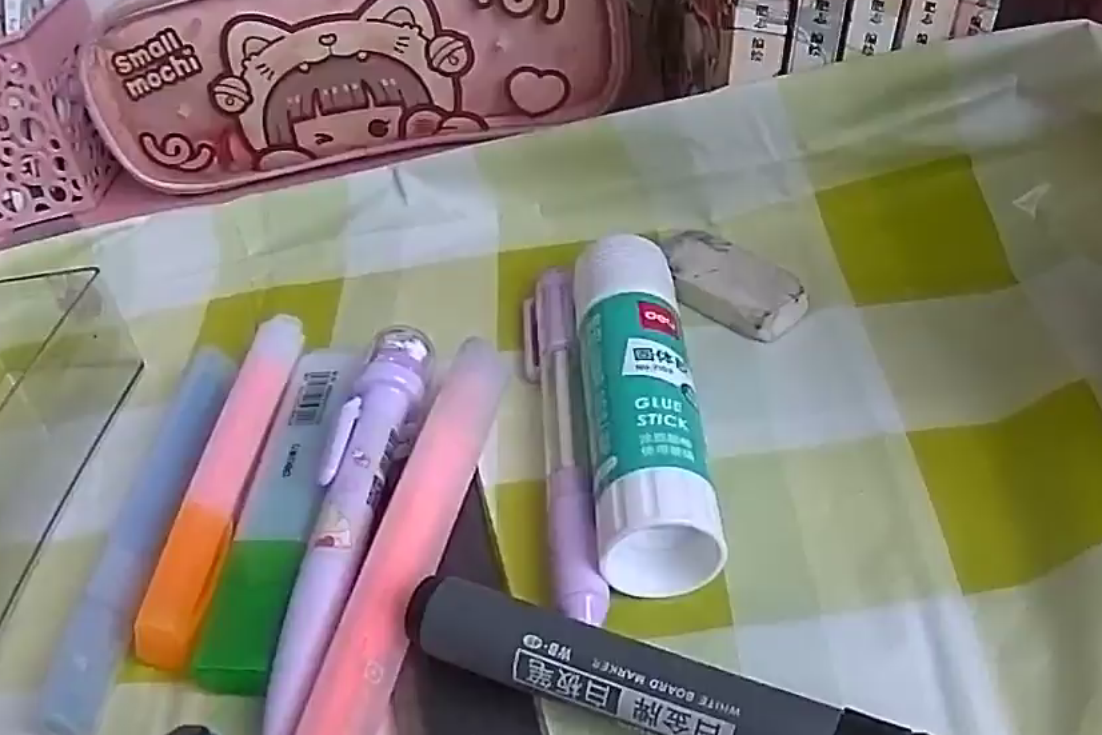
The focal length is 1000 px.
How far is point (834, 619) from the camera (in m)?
0.22
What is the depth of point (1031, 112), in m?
0.28
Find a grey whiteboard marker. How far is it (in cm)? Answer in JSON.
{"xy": [651, 684], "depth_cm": 19.8}
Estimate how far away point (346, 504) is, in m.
0.25
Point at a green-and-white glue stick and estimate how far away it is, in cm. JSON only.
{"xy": [651, 411], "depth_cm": 23.9}
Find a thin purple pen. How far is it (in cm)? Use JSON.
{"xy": [565, 451], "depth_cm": 26.0}
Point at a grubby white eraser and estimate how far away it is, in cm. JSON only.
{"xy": [738, 284], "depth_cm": 29.4}
